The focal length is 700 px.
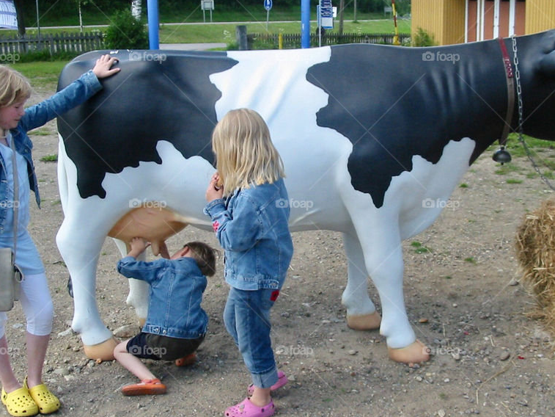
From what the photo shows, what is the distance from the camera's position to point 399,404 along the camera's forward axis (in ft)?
11.0

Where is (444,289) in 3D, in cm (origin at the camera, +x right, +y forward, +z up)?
(113, 472, -55)

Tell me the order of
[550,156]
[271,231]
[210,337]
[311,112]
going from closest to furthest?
[271,231], [311,112], [210,337], [550,156]

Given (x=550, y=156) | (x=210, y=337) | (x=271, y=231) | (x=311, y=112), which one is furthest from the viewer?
(x=550, y=156)

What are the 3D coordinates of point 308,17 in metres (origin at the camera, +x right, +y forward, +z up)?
(0.46, 10.31, 2.81)

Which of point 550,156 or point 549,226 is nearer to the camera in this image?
point 549,226

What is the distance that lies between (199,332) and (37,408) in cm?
85

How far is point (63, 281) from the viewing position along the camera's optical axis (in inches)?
194

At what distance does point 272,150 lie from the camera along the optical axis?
9.60ft

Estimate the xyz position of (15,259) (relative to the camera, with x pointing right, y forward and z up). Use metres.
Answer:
(-1.18, 3.12, -0.23)

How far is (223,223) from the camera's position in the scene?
289cm

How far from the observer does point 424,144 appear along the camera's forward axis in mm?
3534

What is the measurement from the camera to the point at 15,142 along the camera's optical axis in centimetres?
321

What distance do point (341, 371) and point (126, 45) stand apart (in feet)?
56.5

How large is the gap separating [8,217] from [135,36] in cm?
1769

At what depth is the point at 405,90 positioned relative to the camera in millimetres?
3545

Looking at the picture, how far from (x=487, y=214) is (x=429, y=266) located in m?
1.34

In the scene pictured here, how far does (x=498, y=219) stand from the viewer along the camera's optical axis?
19.9 feet

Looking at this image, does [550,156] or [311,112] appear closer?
[311,112]

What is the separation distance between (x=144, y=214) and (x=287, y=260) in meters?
1.00

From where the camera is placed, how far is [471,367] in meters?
3.67

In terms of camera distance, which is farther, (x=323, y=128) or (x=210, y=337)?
(x=210, y=337)

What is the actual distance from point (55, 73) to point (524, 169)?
41.0 feet
